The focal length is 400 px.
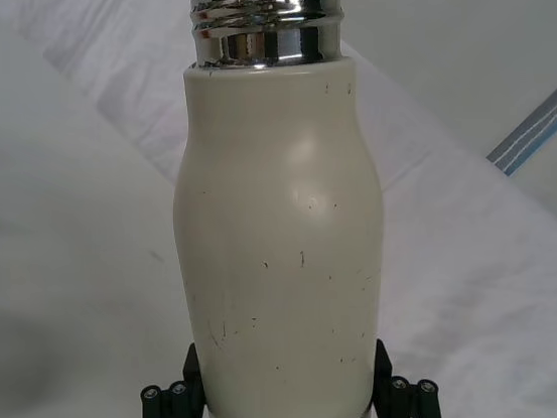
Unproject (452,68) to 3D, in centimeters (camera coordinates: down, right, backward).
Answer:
(-24.4, 30.3, -70.2)

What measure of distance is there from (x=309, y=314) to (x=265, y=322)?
0.014 metres

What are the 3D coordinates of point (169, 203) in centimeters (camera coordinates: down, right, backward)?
(-0.7, -14.9, -54.0)

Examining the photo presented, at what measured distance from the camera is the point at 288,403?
0.130 meters

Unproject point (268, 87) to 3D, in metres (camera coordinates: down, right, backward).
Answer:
(-0.030, -0.003, -0.099)

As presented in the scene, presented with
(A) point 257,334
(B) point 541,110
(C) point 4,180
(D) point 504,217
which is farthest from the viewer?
(B) point 541,110

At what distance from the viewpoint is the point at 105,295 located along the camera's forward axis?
12.82 inches

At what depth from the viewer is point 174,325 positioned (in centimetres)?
35.2

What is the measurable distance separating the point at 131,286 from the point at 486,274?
17.77 inches

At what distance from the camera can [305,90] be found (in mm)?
102

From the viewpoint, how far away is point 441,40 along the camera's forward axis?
2.284 ft

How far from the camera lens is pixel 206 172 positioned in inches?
4.34

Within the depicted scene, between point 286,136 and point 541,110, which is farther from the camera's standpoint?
point 541,110

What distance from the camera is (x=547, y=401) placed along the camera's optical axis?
0.530 m

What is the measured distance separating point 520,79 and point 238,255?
0.744 m

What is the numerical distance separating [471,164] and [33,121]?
555 mm

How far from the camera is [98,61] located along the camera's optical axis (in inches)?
26.13

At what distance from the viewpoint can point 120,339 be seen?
0.299m

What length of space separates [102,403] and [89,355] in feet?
0.123

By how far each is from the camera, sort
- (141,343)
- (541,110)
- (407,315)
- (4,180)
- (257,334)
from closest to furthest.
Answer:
(257,334)
(141,343)
(4,180)
(407,315)
(541,110)

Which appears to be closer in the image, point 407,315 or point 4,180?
point 4,180

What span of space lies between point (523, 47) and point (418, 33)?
0.170 meters

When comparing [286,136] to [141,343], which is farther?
[141,343]
